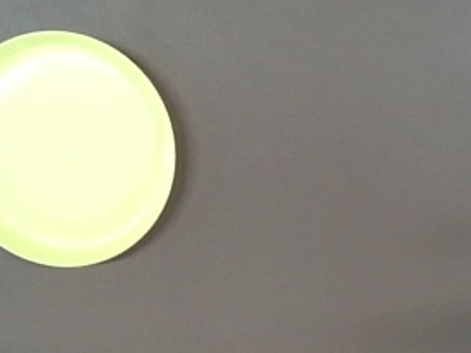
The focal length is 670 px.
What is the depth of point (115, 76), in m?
0.525
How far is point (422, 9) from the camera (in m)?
0.508
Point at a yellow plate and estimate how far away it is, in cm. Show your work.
Location: (60, 148)
Edges: (60, 31), (60, 266)
Span in the image = 266 - 31 = 235 px
True span ≈ 18.8 cm
Distance = focal length * true span / span in the image = 670 * 18.8 / 235 = 53.6 cm
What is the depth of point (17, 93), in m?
0.533
